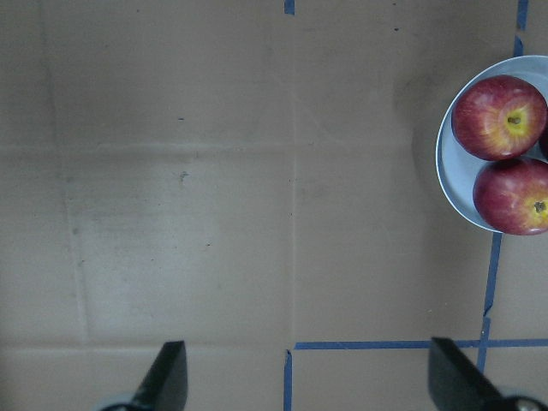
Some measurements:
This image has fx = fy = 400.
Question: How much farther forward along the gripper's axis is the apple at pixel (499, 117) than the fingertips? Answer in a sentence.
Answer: The axial distance from the jaws to the apple at pixel (499, 117) is 20.8 centimetres.

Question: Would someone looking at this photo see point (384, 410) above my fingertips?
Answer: No.

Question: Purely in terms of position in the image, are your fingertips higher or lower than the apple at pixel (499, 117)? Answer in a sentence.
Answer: In the image, the fingertips appear lower than the apple at pixel (499, 117).

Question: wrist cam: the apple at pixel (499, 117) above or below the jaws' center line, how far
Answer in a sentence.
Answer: The TCP, moving up or down in the tool frame to center on the apple at pixel (499, 117), needs to go 11.7 centimetres up.

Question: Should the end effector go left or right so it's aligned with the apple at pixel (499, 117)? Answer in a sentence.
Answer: Aligning the TCP with the apple at pixel (499, 117) requires a shift to the right.

